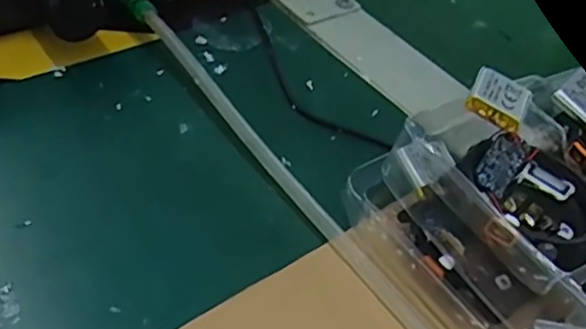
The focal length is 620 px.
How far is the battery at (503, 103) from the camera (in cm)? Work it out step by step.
Edge pixels: (472, 86), (525, 114)
True size ≈ 2.2 cm
Apparent size = sqrt((525 - 472)^2 + (114 - 86)^2) = 60 px
Depth = focal length * true size / apparent size = 620 * 2.2 / 60 = 22.7 cm
